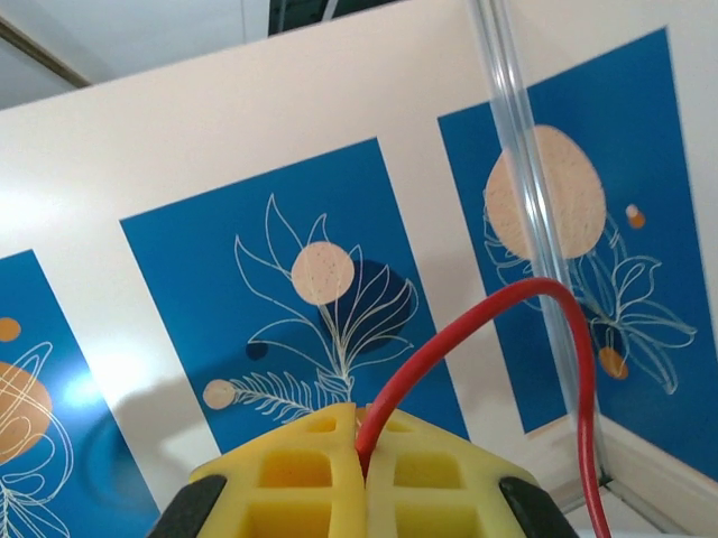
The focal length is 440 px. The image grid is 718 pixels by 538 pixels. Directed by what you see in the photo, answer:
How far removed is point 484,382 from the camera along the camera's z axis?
2.657ft

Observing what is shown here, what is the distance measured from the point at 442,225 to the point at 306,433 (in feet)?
2.293

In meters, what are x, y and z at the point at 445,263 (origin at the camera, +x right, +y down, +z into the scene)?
(0.154, -0.009, 0.762)

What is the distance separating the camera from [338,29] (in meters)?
0.669

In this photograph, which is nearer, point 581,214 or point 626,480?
point 581,214

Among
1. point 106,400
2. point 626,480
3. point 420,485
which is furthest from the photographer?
point 626,480

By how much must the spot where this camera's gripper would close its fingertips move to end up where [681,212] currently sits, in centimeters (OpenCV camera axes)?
(39.1, -10.2, 43.4)

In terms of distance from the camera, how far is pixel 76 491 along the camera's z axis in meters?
0.677

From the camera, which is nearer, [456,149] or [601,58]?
[601,58]

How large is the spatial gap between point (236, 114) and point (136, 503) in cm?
63.3

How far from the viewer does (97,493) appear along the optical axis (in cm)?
68.5

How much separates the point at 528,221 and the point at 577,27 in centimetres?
30.7

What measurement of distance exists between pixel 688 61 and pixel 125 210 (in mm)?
723

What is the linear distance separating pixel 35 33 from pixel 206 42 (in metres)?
0.999

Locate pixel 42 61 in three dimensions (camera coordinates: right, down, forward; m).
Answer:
(-1.878, -1.242, 2.606)

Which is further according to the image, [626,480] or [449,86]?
[626,480]

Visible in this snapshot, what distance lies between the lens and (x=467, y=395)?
806 millimetres

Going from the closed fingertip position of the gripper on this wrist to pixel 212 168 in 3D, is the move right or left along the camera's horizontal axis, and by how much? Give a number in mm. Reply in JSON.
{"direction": "left", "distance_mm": 217}

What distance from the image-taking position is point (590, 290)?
0.736m

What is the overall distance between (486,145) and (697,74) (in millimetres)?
319

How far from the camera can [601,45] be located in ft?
1.814

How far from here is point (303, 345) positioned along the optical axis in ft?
2.386

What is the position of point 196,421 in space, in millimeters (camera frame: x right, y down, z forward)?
(-257, 246, 705)

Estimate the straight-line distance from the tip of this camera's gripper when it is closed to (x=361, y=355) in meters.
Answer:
0.668

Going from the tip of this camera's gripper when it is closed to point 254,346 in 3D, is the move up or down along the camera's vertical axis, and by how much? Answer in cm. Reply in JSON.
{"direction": "down", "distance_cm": 9.2}

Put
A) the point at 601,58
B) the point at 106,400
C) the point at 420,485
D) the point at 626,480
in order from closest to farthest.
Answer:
the point at 420,485
the point at 601,58
the point at 106,400
the point at 626,480

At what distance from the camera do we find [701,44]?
446mm
